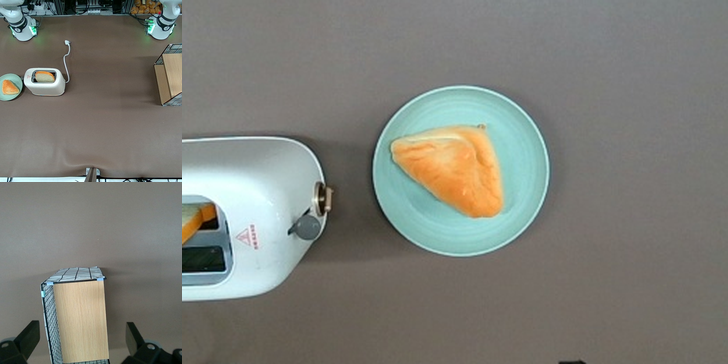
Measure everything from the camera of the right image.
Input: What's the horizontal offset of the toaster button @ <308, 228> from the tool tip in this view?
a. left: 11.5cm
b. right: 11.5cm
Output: a
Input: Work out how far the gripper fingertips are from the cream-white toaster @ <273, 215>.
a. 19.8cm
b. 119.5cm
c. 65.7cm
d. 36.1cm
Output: d
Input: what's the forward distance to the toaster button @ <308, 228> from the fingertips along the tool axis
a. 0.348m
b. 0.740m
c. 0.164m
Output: a
